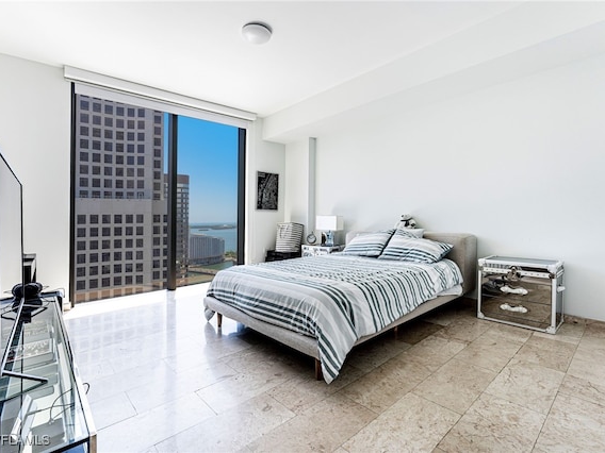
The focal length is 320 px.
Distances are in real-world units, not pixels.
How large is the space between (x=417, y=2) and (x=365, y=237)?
8.02 feet

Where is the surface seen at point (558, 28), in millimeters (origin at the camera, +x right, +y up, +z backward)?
(1998, 1547, -2370)

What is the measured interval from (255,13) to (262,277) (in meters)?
2.21

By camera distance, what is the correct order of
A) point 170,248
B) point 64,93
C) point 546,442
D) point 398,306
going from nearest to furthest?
point 546,442, point 398,306, point 64,93, point 170,248

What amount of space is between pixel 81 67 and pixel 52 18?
36.8 inches

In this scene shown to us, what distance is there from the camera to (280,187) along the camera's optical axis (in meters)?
5.81

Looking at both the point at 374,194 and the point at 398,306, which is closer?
the point at 398,306

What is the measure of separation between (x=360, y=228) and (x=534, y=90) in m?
2.62

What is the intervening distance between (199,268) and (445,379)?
3.87m

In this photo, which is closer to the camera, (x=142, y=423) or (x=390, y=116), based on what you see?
(x=142, y=423)

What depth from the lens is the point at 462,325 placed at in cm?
298

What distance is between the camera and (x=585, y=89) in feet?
9.15

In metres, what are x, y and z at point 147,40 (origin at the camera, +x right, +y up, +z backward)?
(-1.47, 1.77, -3.09)

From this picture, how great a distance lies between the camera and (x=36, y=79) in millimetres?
3557

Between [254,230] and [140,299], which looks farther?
[254,230]

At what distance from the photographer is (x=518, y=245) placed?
3.23 metres

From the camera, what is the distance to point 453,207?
3.75m

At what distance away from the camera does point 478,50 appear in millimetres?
2773

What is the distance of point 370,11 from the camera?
260cm

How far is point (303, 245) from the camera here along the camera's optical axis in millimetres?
5279

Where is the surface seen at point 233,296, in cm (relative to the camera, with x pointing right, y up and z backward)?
(-58, -59, -271)

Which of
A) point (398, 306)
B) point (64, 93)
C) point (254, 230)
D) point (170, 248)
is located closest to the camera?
point (398, 306)

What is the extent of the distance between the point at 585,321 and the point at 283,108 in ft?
14.9
